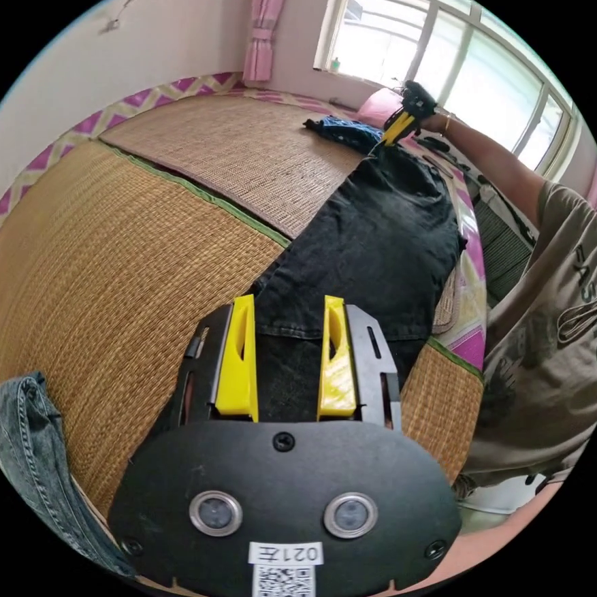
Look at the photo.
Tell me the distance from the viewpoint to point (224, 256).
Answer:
22.3cm
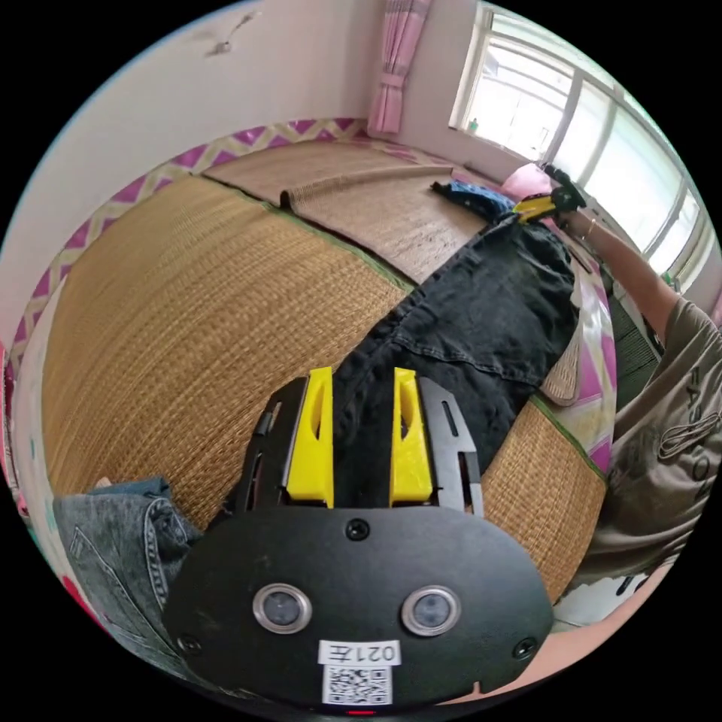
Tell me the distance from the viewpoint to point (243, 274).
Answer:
29.7cm
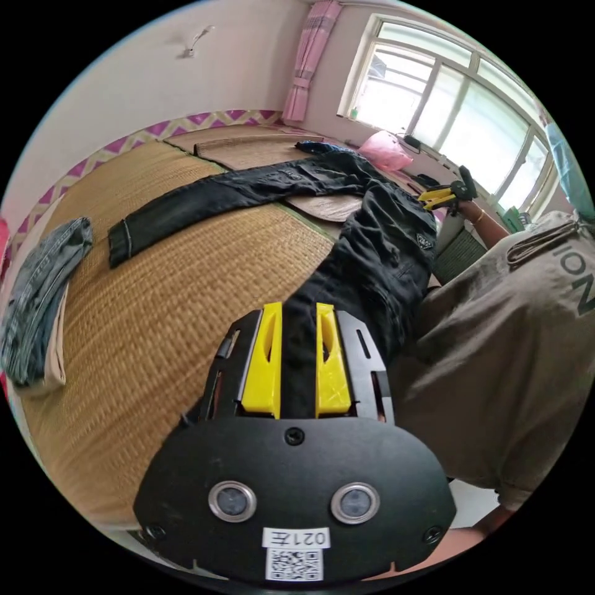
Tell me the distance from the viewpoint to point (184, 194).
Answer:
31.9cm
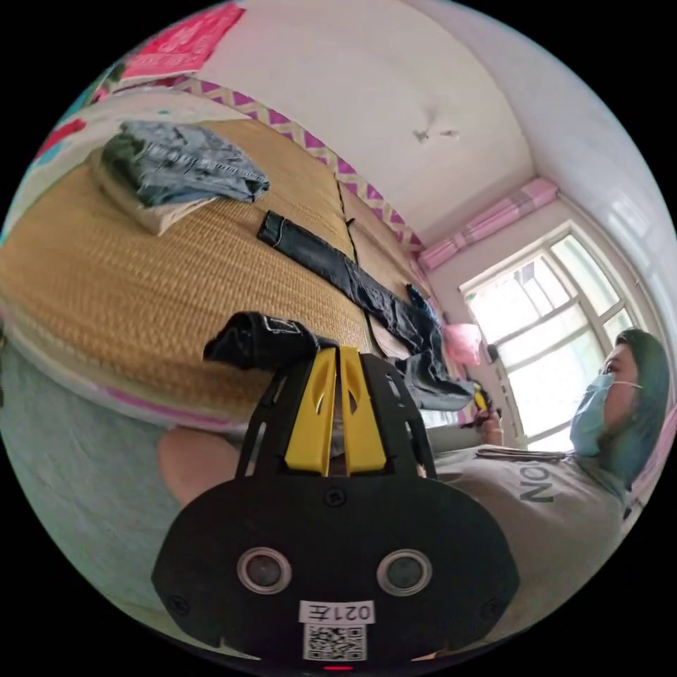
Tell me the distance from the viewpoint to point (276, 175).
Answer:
64.8cm
